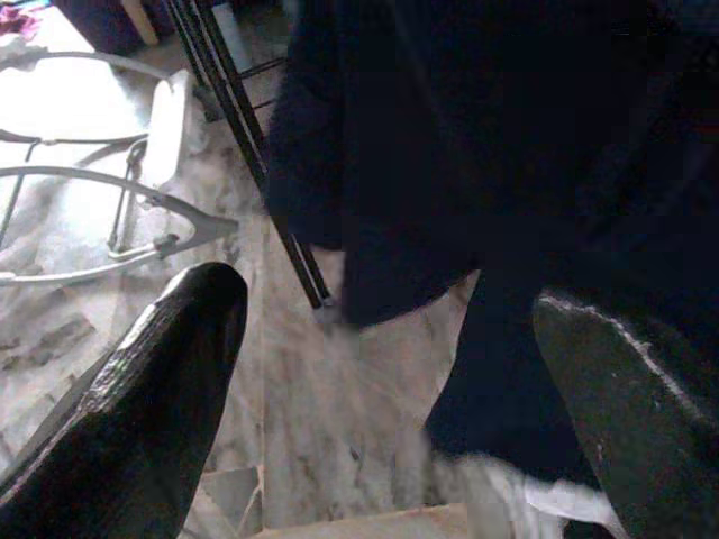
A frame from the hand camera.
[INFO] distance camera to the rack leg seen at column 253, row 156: 64.1 cm
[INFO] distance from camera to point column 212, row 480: 72.6 cm
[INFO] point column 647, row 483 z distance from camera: 6.6 cm
